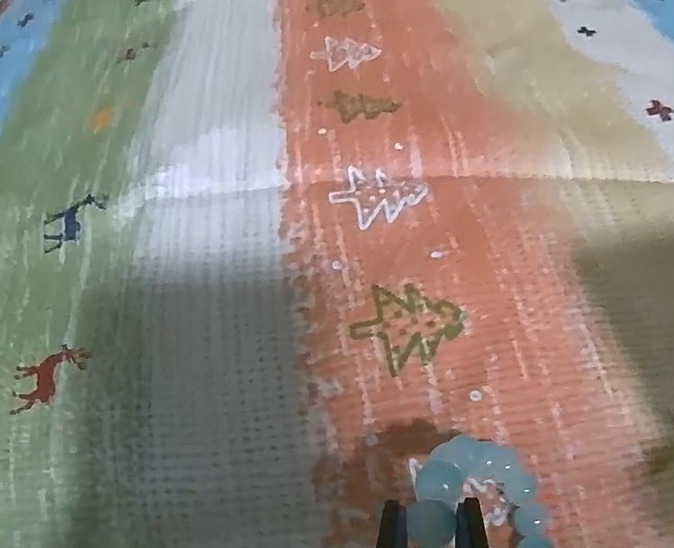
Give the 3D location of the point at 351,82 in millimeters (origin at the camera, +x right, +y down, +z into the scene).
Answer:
(5, -111, 291)

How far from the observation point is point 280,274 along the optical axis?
0.690 feet

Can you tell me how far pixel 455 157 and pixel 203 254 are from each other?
127 mm

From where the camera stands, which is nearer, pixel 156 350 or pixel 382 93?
pixel 156 350

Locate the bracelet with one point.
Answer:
(490, 503)

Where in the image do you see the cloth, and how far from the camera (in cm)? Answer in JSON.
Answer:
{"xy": [216, 374], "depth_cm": 18.5}

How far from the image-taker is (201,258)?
0.216 meters

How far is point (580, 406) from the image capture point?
0.174 meters

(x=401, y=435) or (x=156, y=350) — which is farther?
(x=156, y=350)

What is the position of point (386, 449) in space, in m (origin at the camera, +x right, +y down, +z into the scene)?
(0.016, 0.058, 0.166)

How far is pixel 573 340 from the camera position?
19.1cm

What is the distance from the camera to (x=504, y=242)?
22.0cm

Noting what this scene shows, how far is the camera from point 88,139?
0.270m

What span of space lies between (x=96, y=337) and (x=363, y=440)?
11.3cm

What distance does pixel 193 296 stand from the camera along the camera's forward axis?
205mm

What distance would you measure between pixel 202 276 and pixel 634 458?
7.17 inches

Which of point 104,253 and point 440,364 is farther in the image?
point 104,253

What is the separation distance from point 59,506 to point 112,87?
0.248m

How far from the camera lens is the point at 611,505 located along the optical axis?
151 mm
